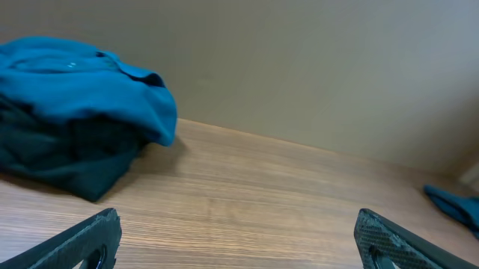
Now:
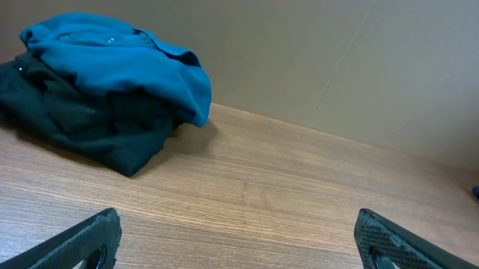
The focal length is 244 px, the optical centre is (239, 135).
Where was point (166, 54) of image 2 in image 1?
[130, 76]
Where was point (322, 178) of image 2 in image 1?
[287, 188]
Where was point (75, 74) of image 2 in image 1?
[32, 104]
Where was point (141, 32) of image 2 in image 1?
[104, 55]
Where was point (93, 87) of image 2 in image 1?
[52, 116]
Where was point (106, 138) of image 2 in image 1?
[68, 165]
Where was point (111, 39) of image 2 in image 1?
[72, 63]
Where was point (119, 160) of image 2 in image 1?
[82, 186]
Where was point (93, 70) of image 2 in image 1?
[51, 99]
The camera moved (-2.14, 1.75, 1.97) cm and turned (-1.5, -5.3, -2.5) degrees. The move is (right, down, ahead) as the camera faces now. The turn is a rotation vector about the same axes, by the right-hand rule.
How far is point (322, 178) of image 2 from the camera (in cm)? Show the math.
In image 1: (287, 188)
Lens distortion: small
Without the rotation = (287, 188) rotated by (1.5, 5.3, 2.5) degrees = (308, 185)
Shift in x = 308 - 322 = -14 px
Pixels from centre = 308 - 239 = 69 px
Depth = (focal length * move right - pixels from centre * move ahead) / shift = (244 * (-2.14) - 69 * 1.97) / (-14) = (-522.16 - 135.93) / (-14) = -658.09 / (-14) = 47.0 cm
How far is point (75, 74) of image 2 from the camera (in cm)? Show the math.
In image 1: (32, 104)
Lens distortion: small
Without the rotation = (32, 104) rotated by (1.5, 5.3, 2.5) degrees = (69, 92)
Shift in y = 92 - 74 = 18 px
Pixels from centre = 92 - 135 = -43 px
Depth = (focal length * move down - pixels from centre * move ahead) / shift = (244 * 1.75 - (-43) * 1.97) / 18 = (427 - (-84.71)) / 18 = 511.71 / 18 = 28.4 cm
